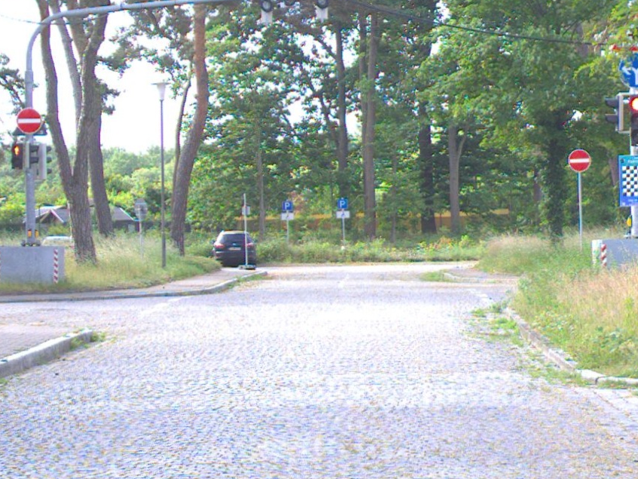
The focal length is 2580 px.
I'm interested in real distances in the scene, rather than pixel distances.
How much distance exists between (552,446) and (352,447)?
4.63 feet

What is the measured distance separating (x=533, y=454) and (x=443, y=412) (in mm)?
3234

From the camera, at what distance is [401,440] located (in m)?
17.7

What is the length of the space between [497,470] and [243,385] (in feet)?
26.7

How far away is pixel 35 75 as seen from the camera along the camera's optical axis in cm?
6453

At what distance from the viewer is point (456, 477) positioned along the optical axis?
15.3 metres

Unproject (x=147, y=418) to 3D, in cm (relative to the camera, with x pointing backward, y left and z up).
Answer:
(-2018, 134, -139)

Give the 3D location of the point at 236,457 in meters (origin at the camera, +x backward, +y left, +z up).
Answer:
(-16.48, 0.53, -1.38)

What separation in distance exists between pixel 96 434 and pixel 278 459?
2822mm

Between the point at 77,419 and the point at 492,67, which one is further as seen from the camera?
the point at 492,67

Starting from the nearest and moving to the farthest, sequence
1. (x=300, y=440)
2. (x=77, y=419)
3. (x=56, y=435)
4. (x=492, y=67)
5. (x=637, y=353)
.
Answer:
1. (x=300, y=440)
2. (x=56, y=435)
3. (x=77, y=419)
4. (x=637, y=353)
5. (x=492, y=67)

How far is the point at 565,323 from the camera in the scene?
33.0 meters

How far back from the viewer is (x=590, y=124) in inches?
2705

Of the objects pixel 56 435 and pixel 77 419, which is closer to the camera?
pixel 56 435

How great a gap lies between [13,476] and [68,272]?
4426 centimetres

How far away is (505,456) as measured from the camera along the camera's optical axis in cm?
1666

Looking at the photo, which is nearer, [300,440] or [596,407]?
[300,440]

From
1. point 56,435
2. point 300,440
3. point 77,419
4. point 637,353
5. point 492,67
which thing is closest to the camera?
point 300,440

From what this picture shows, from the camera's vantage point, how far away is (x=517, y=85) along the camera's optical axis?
245 feet

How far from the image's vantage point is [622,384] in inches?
971

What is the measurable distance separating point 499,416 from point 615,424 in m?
0.99

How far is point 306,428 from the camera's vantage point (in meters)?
18.8

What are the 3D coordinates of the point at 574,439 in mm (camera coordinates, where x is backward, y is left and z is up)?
(-18046, -1788, -1389)
